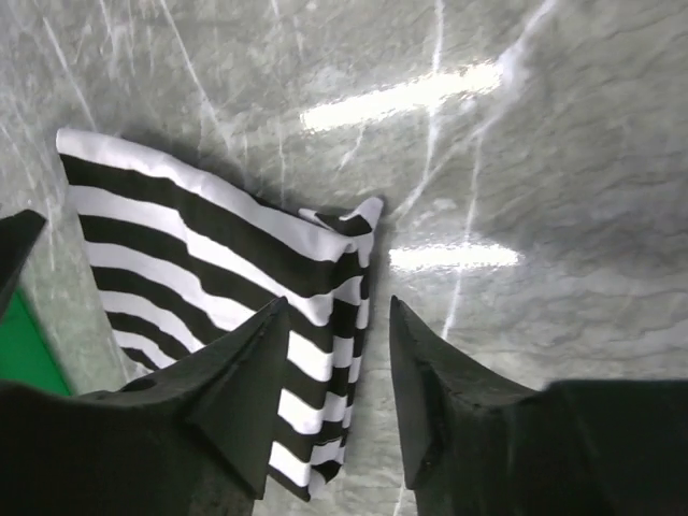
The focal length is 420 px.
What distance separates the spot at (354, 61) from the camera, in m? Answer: 0.175
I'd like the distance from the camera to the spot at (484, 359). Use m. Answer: 0.197
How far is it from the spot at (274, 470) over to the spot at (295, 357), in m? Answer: 0.085
